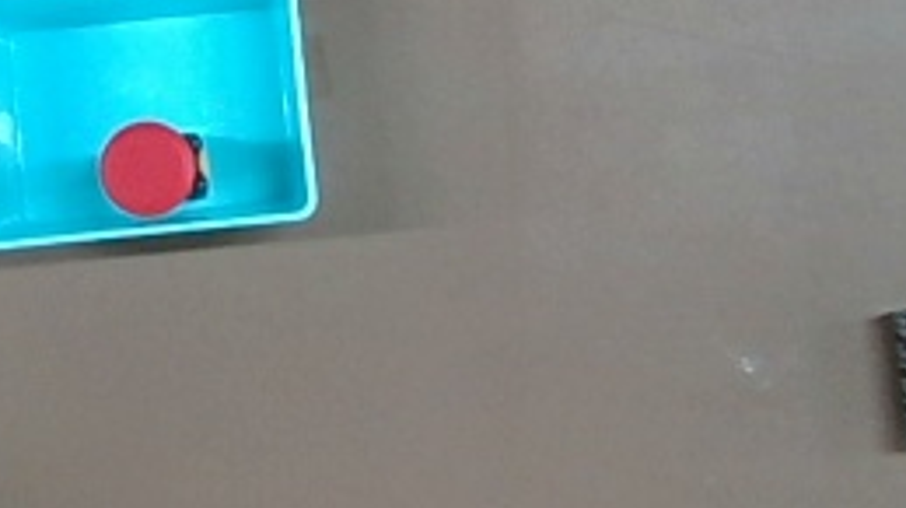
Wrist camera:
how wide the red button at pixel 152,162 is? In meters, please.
approximately 0.040 metres
